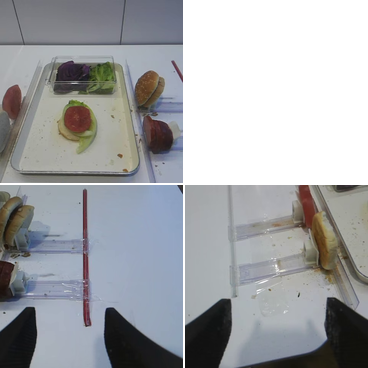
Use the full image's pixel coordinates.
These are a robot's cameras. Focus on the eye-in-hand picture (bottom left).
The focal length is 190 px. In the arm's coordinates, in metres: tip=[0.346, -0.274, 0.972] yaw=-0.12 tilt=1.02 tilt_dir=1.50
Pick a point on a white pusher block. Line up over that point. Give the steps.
White pusher block: at (17, 280)
Where the gripper would land: (79, 363)
Gap right in the image ≈ -0.097 m
Gap up in the image ≈ 0.116 m
Image right, in the arm's axes = (cos(yaw), sin(yaw)) = (cos(-0.12), sin(-0.12)) = (0.993, -0.120)
Image up, in the arm's axes = (-sin(yaw), cos(yaw)) = (0.120, 0.993)
Move = gap right · image right + gap up · image up = -0.097 · (0.993, -0.120) + 0.116 · (0.120, 0.993) = (-0.082, 0.127) m
Goal = tip + move = (0.346, -0.274) + (-0.082, 0.127) = (0.264, -0.147) m
Length of the move = √((-0.082)² + 0.127²) = 0.151 m
Lined up before moving (within 0.02 m)? 0.151 ≥ 0.02, so no
